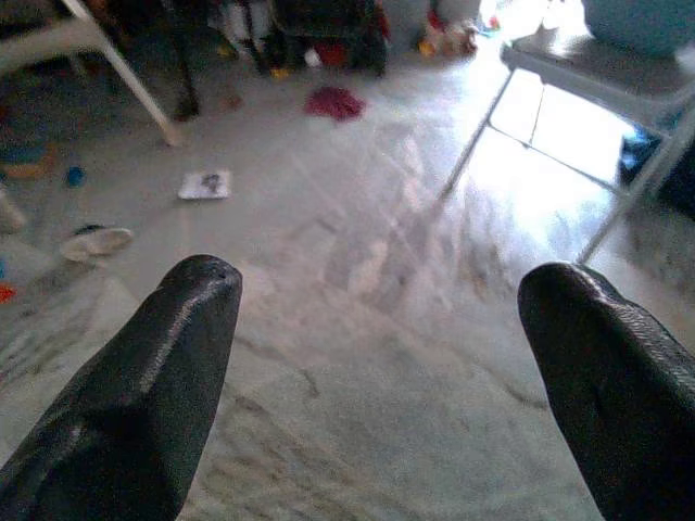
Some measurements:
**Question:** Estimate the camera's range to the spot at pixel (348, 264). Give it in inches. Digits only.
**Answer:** 41.1

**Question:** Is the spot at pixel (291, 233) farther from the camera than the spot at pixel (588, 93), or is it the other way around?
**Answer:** spot at pixel (291, 233)

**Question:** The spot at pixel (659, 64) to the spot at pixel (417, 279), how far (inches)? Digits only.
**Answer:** 26.2

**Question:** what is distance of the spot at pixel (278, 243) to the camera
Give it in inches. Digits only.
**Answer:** 42.4

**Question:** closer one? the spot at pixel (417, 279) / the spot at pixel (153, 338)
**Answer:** spot at pixel (153, 338)

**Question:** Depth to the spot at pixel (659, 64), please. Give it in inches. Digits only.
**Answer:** 35.4

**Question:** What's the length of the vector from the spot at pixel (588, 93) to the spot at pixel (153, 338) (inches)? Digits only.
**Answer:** 38.6

